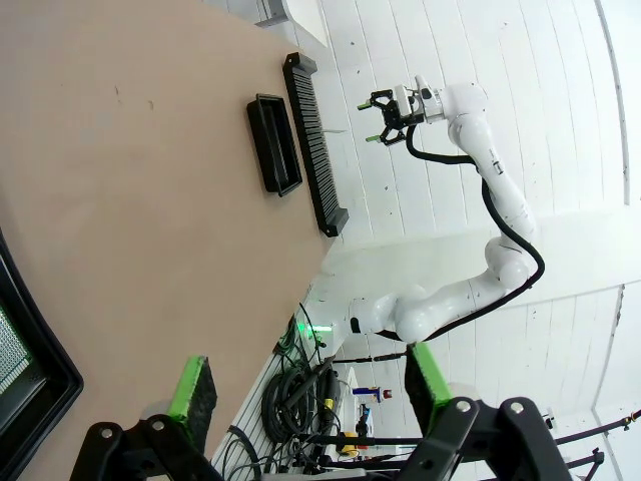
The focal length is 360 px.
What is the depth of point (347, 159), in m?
2.063
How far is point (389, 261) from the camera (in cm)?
214.3
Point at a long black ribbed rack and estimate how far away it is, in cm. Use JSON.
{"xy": [298, 67], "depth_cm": 83.4}
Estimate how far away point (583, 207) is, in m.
1.781
